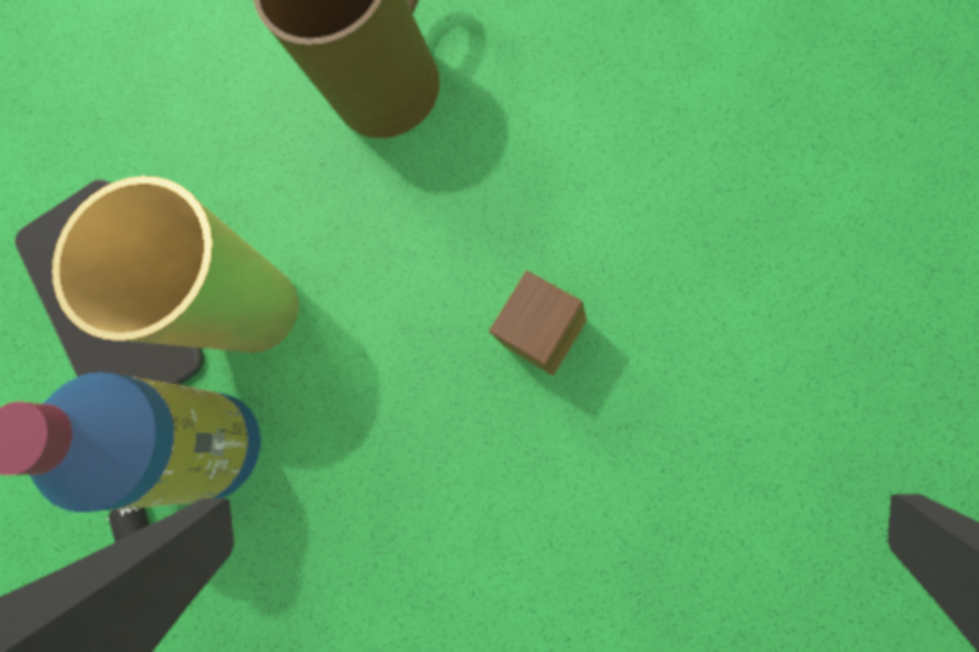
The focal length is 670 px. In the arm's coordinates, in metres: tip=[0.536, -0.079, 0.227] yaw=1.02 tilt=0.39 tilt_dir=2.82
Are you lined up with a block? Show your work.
Block: pixel (539, 323)
Spot straight below the gripper: (602, 478)
Error right in the picture ≈ -0.030 m
Error up in the picture ≈ 0.079 m
Picture right, in the arm's axes = (cos(yaw), sin(yaw)) = (cos(1.02), sin(1.02)) = (0.523, 0.852)
Picture up, in the arm's axes = (-sin(yaw), cos(yaw)) = (-0.852, 0.523)
Move = error right × picture right + error up × picture up = -0.030 × (0.523, 0.852) + 0.079 × (-0.852, 0.523) = (-0.083, 0.016) m
Goal = tip + move = (0.536, -0.079) + (-0.083, 0.016) = (0.453, -0.063) m
Length of the move = √((-0.083)² + 0.016²) = 0.085 m
Lined up (within 0.02 m)? 0.085 ≥ 0.02, so no
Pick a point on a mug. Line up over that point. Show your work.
Mug: pixel (359, 60)
Spot straight below the gripper: (602, 478)
Error right in the picture ≈ -0.121 m
Error up in the picture ≈ 0.218 m
Picture right, in the arm's axes = (cos(yaw), sin(yaw)) = (cos(1.02), sin(1.02)) = (0.523, 0.852)
Picture up, in the arm's axes = (-sin(yaw), cos(yaw)) = (-0.852, 0.523)
Move = error right × picture right + error up × picture up = -0.121 × (0.523, 0.852) + 0.218 × (-0.852, 0.523) = (-0.249, 0.011) m
Goal = tip + move = (0.536, -0.079) + (-0.249, 0.011) = (0.287, -0.068) m
Length of the move = √((-0.249)² + 0.011²) = 0.249 m
Lined up before the move (within 0.02 m)? 0.249 ≥ 0.02, so no
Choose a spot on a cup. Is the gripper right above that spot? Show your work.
Cup: pixel (156, 265)
Spot straight below the gripper: (602, 478)
Error right in the picture ≈ -0.240 m
Error up in the picture ≈ 0.116 m
Picture right, in the arm's axes = (cos(yaw), sin(yaw)) = (cos(1.02), sin(1.02)) = (0.523, 0.852)
Picture up, in the arm's axes = (-sin(yaw), cos(yaw)) = (-0.852, 0.523)
Move = error right × picture right + error up × picture up = -0.240 × (0.523, 0.852) + 0.116 × (-0.852, 0.523) = (-0.224, -0.144) m
Goal = tip + move = (0.536, -0.079) + (-0.224, -0.144) = (0.312, -0.223) m
Length of the move = √((-0.224)² + (-0.144)²) = 0.266 m
Lined up (within 0.02 m)? 0.266 ≥ 0.02, so no
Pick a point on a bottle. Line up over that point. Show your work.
Bottle: pixel (124, 444)
Spot straight below the gripper: (602, 478)
Error right in the picture ≈ -0.211 m
Error up in the picture ≈ 0.018 m
Picture right, in the arm's axes = (cos(yaw), sin(yaw)) = (cos(1.02), sin(1.02)) = (0.523, 0.852)
Picture up, in the arm's axes = (-sin(yaw), cos(yaw)) = (-0.852, 0.523)
Move = error right × picture right + error up × picture up = -0.211 × (0.523, 0.852) + 0.018 × (-0.852, 0.523) = (-0.126, -0.170) m
Goal = tip + move = (0.536, -0.079) + (-0.126, -0.170) = (0.410, -0.249) m
Length of the move = √((-0.126)² + (-0.170)²) = 0.212 m
Lined up before the move (within 0.02 m)? 0.212 ≥ 0.02, so no
